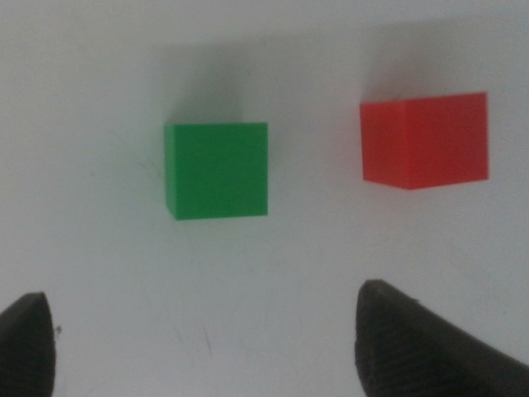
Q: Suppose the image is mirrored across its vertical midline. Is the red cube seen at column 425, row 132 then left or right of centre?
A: Left.
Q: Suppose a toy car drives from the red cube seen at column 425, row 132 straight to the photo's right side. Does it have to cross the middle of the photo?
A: No.
